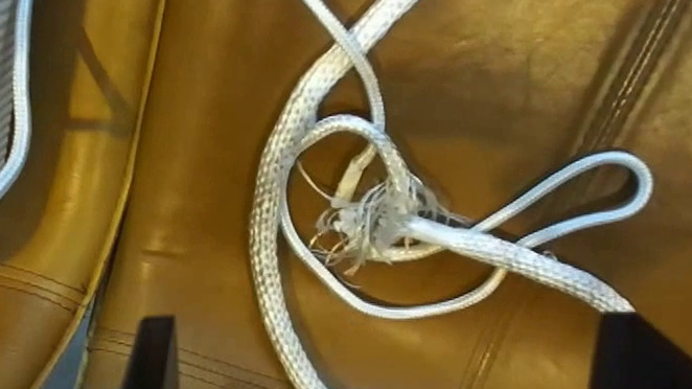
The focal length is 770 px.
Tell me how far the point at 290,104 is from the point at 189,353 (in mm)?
143

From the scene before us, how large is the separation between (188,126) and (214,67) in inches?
1.26

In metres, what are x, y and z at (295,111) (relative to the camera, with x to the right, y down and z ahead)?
(-0.025, -0.039, 0.369)

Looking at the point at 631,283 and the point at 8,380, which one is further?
the point at 631,283

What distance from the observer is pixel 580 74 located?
366 mm

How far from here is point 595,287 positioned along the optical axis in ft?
1.309

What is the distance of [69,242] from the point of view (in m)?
0.381

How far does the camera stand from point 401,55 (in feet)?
1.192

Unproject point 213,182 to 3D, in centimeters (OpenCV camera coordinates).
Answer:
(-6.7, -0.6, 38.6)

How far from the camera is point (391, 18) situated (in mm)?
355

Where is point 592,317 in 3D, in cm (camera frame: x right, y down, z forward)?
(12.5, 6.4, 40.8)

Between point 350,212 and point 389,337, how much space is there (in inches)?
2.98

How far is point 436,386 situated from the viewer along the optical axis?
1.386ft

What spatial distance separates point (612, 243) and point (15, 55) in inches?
11.79

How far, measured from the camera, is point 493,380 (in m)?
0.422

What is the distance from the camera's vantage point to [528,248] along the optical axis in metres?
0.394

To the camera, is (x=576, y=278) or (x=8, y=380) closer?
(x=8, y=380)

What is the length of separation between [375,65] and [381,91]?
0.012 metres

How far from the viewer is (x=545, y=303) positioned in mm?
407

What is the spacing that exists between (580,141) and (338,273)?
0.435 feet

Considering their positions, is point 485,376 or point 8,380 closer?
point 8,380
